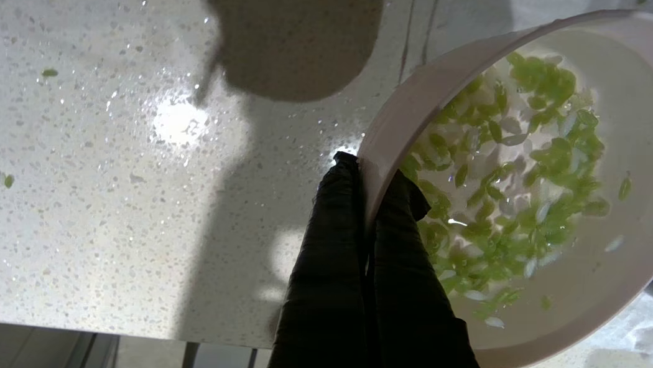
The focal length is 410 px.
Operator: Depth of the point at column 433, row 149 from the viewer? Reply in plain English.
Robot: Looks like 0.143 metres.
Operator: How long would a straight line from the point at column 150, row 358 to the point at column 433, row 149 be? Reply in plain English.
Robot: Best guess: 1.309 metres.
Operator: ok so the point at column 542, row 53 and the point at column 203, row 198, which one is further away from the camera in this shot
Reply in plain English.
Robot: the point at column 203, row 198
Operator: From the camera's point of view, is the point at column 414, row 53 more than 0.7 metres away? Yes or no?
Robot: No
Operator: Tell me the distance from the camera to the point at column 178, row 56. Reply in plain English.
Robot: Somewhere near 0.250 metres.
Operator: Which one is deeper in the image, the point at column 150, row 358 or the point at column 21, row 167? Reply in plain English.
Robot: the point at column 150, row 358
